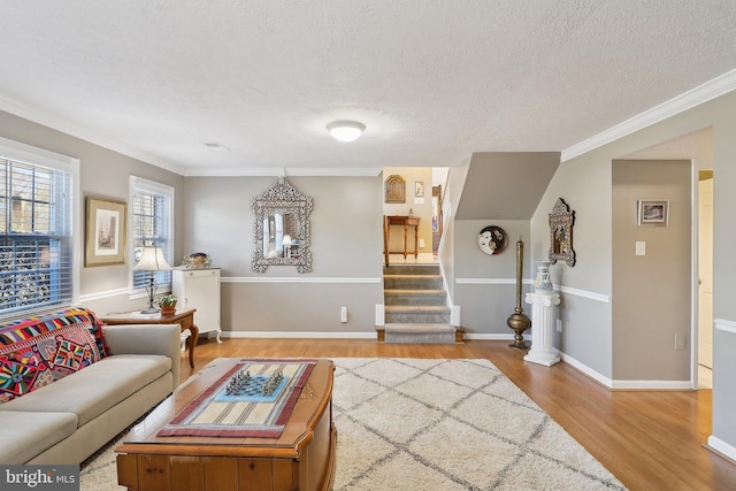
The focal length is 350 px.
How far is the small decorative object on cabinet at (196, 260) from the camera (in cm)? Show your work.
Edges: (184, 260), (210, 260)
True size: about 34.1 cm
Apparent size = 210 - 184 = 26 px
Distance from the camera = focal length * true size / apparent size = 350 * 34.1 / 26 = 459.0 cm
